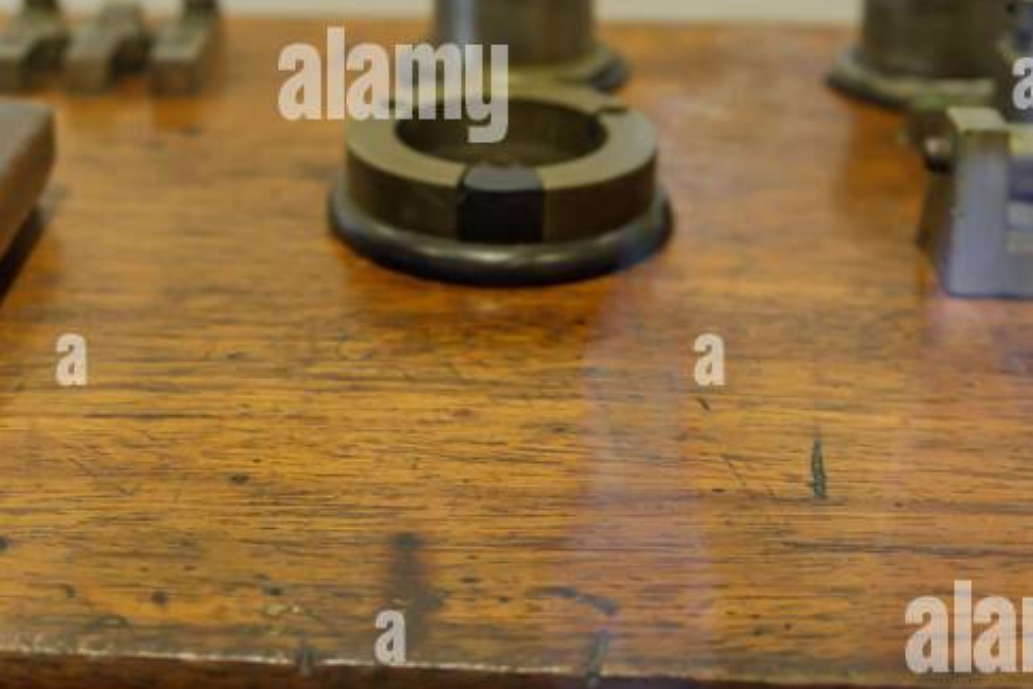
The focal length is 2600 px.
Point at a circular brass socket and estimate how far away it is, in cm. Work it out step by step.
Location: (504, 190)
Opposite edges: (328, 198), (659, 181)
Apparent span = √((659 - 328)² + (198 - 181)²) = 331 px
True span ≈ 6.1 cm
Distance = focal length · true span / apparent span = 2600 · 6.1 / 331 = 47.9 cm
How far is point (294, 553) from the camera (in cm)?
37.8
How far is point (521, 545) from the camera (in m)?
0.382
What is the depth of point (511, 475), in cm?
40.2
